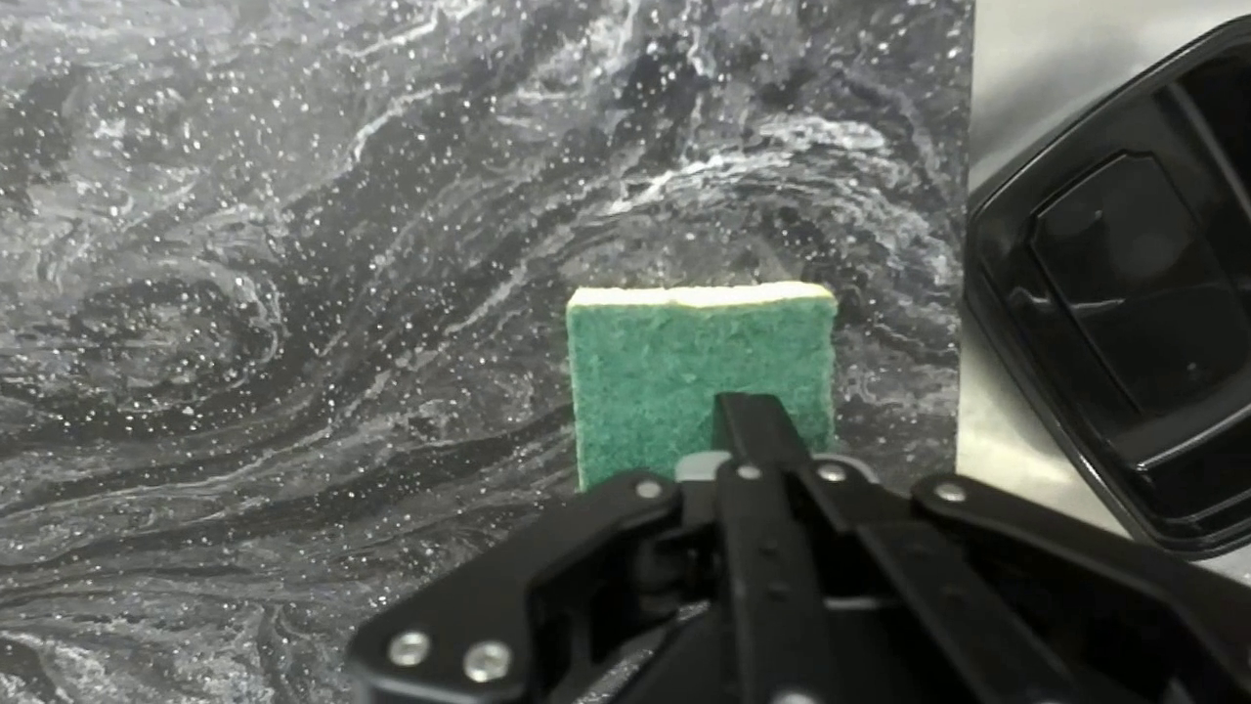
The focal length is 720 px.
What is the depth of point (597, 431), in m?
0.187
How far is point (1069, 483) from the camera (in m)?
0.350
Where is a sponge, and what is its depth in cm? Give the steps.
Pixel: (670, 345)
Edges: (572, 389), (832, 368)
Size in pixels = √((832 - 572)² + (389 - 368)²) = 261 px
True size ≈ 6.6 cm
Depth = focal length × true size / size in pixels = 720 × 6.6 / 261 = 18.2 cm
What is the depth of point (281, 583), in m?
0.248
